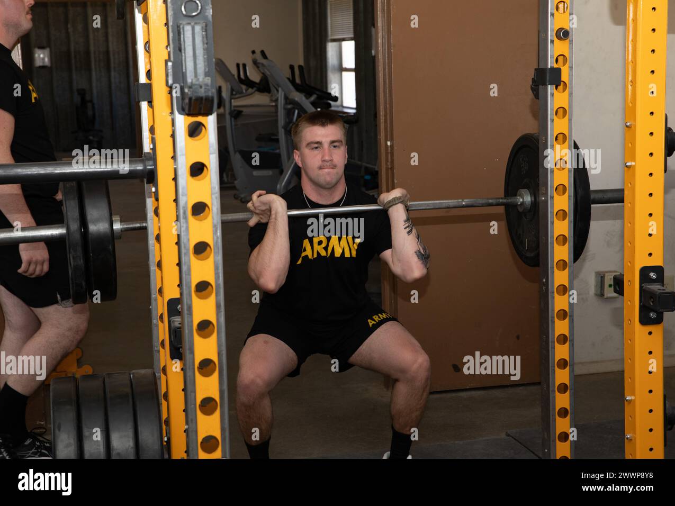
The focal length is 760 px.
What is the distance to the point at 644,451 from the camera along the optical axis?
186 cm

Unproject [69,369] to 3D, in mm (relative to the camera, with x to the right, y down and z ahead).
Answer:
(-945, 410, 2672)

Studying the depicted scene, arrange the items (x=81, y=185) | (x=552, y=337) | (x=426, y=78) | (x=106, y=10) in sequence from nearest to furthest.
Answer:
(x=81, y=185), (x=552, y=337), (x=426, y=78), (x=106, y=10)

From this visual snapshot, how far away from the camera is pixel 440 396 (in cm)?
316

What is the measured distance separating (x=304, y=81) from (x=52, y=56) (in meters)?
7.02

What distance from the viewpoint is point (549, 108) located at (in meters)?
1.99

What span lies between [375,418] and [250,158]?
15.8 ft

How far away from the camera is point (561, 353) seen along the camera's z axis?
6.87 ft

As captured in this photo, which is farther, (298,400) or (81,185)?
(298,400)

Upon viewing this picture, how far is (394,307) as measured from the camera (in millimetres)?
3085

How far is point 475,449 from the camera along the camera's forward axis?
104 inches

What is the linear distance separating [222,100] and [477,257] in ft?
23.1

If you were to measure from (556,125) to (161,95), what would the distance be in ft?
3.42

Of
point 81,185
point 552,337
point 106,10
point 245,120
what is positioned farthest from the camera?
point 106,10

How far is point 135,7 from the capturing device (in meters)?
2.12

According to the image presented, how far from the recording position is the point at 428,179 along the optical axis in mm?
3030

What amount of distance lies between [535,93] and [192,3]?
108 cm

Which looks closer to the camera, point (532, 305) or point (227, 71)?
point (532, 305)

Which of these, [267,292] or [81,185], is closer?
[81,185]

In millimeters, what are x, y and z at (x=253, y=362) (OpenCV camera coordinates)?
(-239, 313, 2162)

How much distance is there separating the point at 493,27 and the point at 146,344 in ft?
7.51

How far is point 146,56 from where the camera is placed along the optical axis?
7.32 feet

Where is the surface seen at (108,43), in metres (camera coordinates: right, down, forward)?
(-3.70, -3.38, 12.21)
